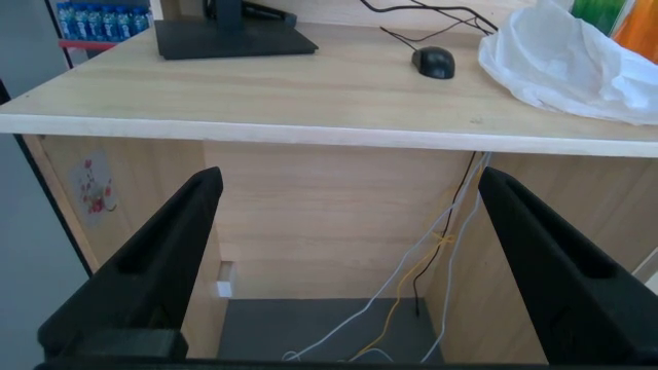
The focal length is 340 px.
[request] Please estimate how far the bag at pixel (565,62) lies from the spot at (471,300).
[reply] ~0.753 meters.
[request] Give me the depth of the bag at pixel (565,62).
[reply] ~0.375 meters.
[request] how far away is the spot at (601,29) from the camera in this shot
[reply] ~0.447 meters.
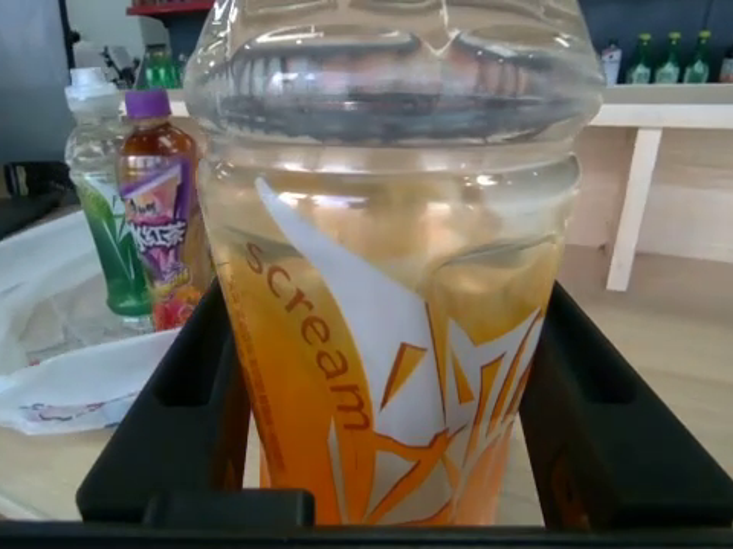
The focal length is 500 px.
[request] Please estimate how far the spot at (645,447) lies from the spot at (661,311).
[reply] ~0.448 meters.
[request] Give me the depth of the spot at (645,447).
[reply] ~0.073 meters.
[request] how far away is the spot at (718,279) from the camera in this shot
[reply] ~0.501 meters.
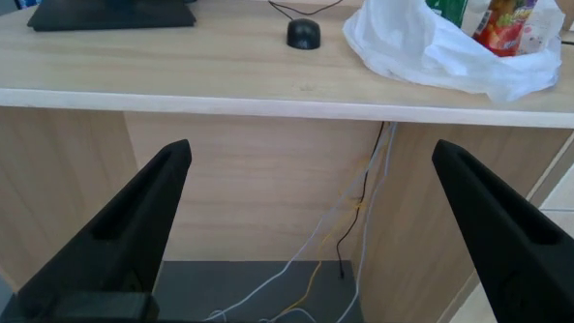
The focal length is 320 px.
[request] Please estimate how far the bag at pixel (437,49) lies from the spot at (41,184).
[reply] ~0.671 meters.
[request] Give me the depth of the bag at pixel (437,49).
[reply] ~0.305 meters.
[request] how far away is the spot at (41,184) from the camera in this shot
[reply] ~0.575 meters.
